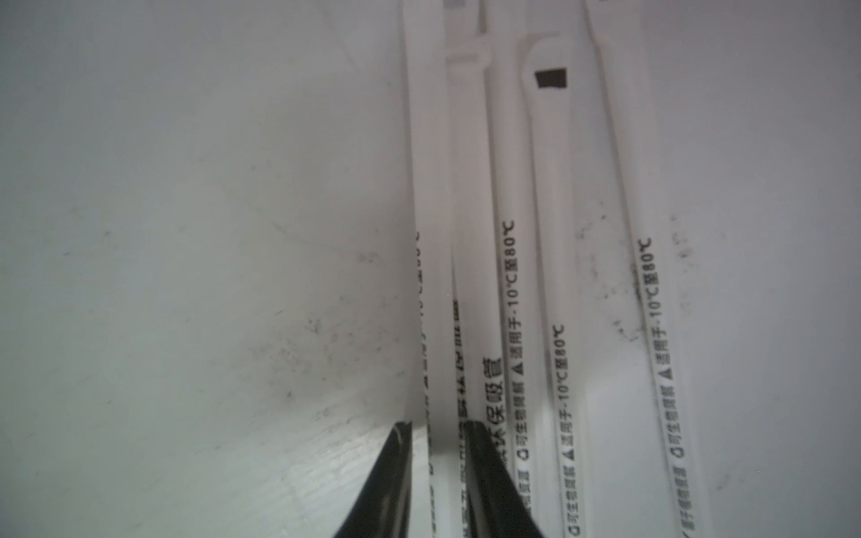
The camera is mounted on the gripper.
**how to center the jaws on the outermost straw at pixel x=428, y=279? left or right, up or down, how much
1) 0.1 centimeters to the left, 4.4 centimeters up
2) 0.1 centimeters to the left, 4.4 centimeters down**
1)

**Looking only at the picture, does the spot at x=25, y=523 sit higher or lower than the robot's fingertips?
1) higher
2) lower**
2)

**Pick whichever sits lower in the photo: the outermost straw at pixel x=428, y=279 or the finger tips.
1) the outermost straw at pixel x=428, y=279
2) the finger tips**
2)

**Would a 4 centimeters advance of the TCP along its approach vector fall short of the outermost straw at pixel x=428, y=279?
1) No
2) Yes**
1)

